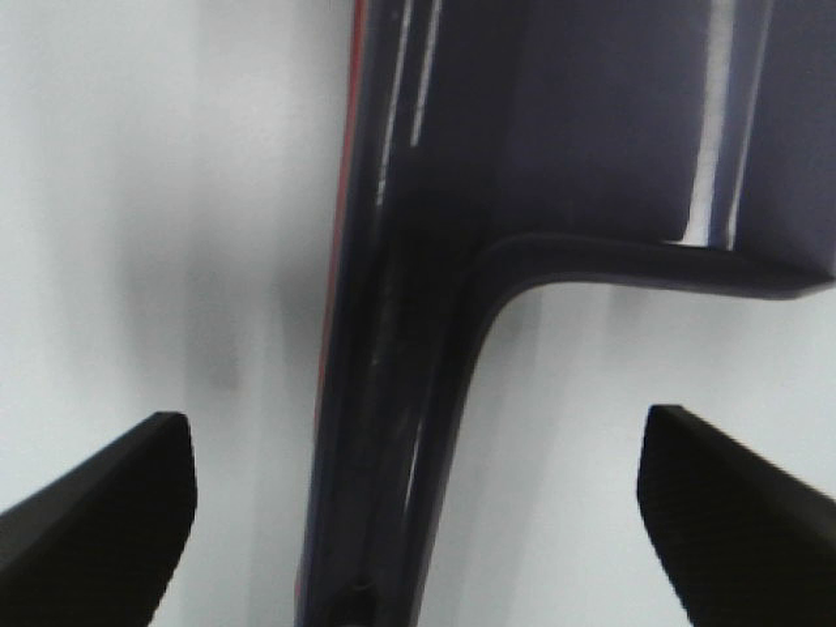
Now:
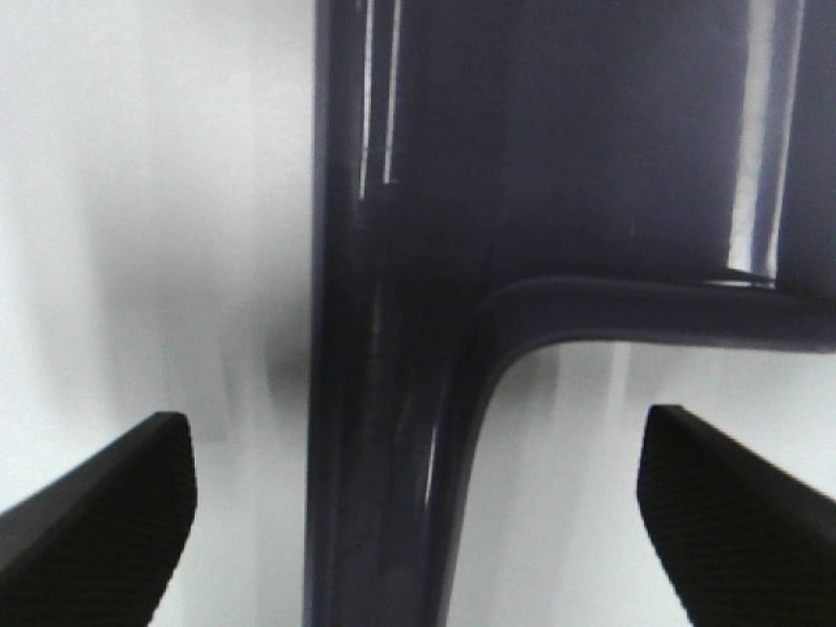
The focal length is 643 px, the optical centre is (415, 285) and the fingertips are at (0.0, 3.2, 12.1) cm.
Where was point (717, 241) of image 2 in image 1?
[681, 207]
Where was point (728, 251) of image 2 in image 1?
[690, 216]
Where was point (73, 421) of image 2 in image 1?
[94, 399]
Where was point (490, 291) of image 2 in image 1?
[484, 247]
